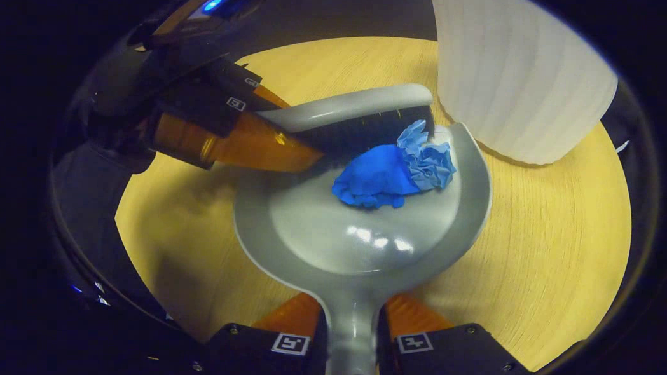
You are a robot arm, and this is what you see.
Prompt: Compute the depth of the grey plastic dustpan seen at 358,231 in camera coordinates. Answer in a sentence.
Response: From where the picture was taken, the grey plastic dustpan seen at 358,231 is about 6.1 in away.

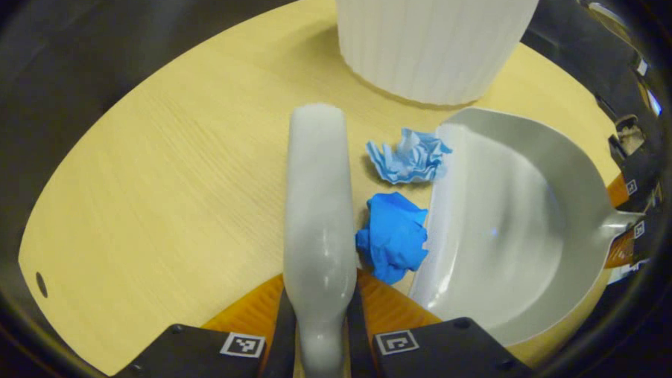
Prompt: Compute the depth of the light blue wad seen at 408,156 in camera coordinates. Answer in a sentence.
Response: From where the picture was taken, the light blue wad seen at 408,156 is about 6.2 in away.

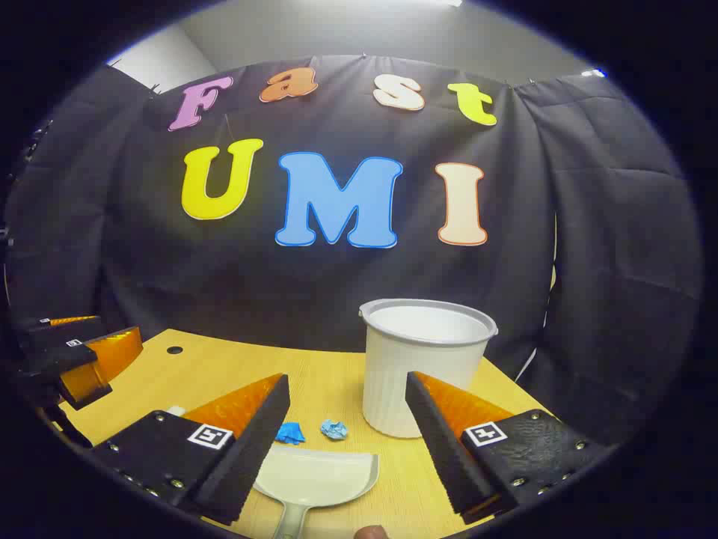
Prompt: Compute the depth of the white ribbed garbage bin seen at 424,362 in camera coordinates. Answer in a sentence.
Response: From where the picture was taken, the white ribbed garbage bin seen at 424,362 is about 11.0 in away.

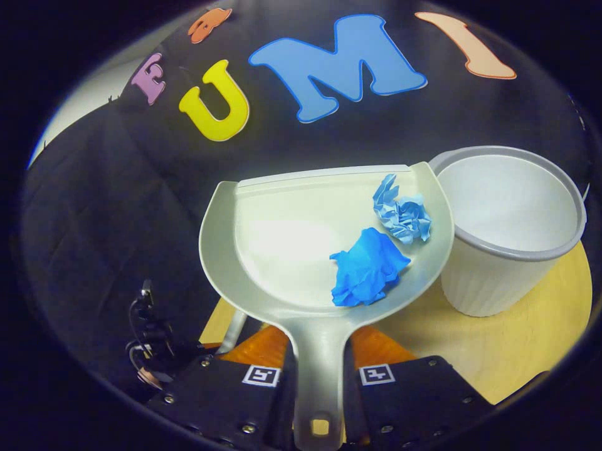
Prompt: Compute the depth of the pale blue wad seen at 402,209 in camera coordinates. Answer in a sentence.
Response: From where the picture was taken, the pale blue wad seen at 402,209 is about 5.8 in away.

